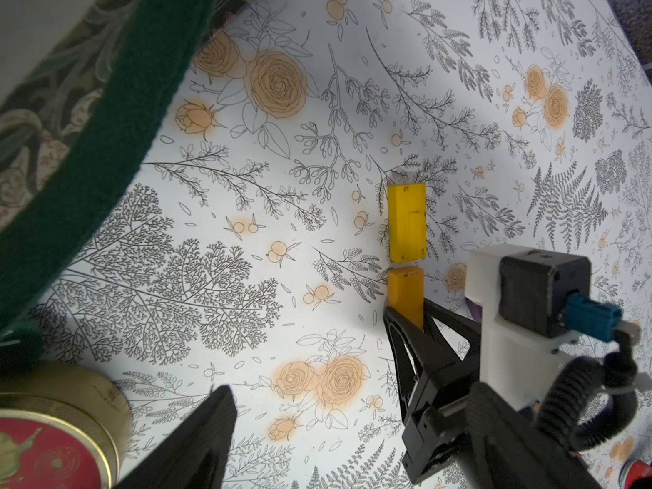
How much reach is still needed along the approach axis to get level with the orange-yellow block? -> 126 mm
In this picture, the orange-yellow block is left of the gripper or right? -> right
